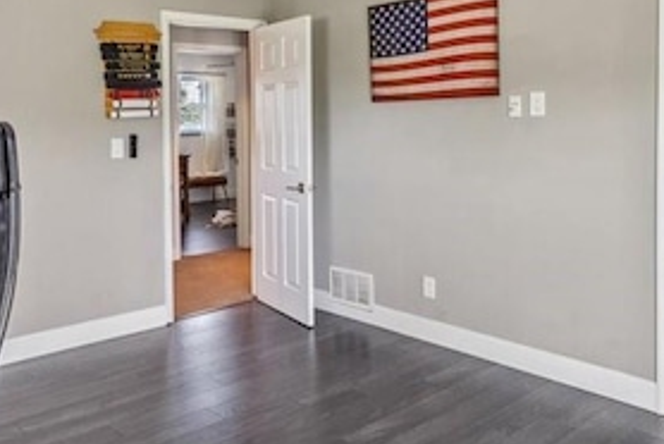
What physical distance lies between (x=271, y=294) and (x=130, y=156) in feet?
5.04

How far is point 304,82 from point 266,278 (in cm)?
159

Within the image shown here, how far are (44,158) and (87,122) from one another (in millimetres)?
364

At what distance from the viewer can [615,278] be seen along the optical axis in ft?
11.6

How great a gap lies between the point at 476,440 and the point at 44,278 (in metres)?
2.70

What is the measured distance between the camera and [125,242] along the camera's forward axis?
4.52 meters

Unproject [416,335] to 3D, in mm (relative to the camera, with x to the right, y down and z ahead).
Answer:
(540, 706, 4512)

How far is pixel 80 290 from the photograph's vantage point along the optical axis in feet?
14.2

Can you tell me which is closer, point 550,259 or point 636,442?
point 636,442

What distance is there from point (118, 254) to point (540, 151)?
2.80m

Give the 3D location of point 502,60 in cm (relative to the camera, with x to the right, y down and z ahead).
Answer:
(99, -95, 380)

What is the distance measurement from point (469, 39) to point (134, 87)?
2231mm

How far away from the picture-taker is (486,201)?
4.02 m

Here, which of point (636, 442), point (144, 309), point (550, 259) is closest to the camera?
point (636, 442)

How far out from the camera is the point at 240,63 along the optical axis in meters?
6.89

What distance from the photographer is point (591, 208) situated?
11.7 ft

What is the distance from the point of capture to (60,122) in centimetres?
410

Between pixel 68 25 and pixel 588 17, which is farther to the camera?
pixel 68 25

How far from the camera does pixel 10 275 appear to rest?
5.40 ft

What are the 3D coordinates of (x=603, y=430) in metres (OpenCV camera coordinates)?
(1.24, 0.93, 3.31)

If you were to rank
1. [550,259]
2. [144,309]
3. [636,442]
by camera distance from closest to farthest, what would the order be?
[636,442] → [550,259] → [144,309]

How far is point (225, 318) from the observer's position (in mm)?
4948

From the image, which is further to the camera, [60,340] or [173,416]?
[60,340]
